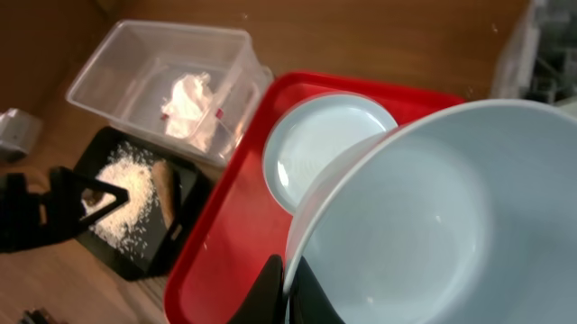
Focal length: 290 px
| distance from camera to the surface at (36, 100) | 73 cm. |
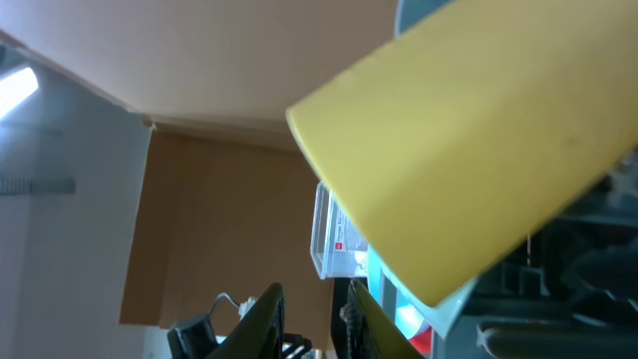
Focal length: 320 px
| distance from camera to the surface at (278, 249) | 116 cm. |
